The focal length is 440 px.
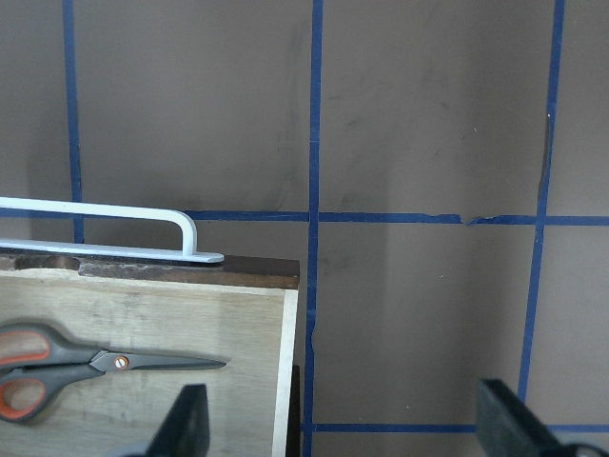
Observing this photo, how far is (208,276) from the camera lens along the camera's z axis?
0.915 ft

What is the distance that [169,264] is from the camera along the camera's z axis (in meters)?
0.289

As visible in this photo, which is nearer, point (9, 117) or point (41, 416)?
point (41, 416)

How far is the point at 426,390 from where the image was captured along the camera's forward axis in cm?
49.0

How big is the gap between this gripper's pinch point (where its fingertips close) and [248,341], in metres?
0.203

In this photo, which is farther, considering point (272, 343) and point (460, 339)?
point (460, 339)

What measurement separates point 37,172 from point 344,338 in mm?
365

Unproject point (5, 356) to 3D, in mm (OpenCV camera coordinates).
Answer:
(-238, 102, 342)

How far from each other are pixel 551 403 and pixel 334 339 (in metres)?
0.258

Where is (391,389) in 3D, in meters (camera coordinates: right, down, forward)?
(0.091, 0.183, 0.489)

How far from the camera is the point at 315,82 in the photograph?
438 millimetres

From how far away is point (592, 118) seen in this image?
17.55 inches

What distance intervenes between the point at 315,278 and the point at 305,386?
123 millimetres

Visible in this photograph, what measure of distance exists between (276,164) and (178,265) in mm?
191

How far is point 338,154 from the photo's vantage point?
0.449 meters

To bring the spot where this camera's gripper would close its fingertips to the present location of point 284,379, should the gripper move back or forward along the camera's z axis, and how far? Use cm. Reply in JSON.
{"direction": "forward", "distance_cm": 17.6}

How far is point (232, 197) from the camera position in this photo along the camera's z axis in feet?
1.493

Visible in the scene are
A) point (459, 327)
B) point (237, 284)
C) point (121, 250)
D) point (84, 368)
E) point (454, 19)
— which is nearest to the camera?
point (237, 284)

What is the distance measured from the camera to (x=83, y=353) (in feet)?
1.121

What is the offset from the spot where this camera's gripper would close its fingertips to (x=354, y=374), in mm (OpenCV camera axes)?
(38, 104, 326)

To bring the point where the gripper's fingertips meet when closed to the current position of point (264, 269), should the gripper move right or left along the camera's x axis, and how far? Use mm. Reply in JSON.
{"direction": "left", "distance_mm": 42}

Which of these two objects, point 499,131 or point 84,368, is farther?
point 499,131

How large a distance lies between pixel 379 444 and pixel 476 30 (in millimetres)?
453

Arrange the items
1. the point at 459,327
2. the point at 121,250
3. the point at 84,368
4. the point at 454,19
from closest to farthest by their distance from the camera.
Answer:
1. the point at 121,250
2. the point at 84,368
3. the point at 454,19
4. the point at 459,327

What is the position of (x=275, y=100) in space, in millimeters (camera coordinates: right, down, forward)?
(-35, -125, 441)

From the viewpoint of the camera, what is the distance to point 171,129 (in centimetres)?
44.4

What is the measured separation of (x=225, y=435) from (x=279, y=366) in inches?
3.30
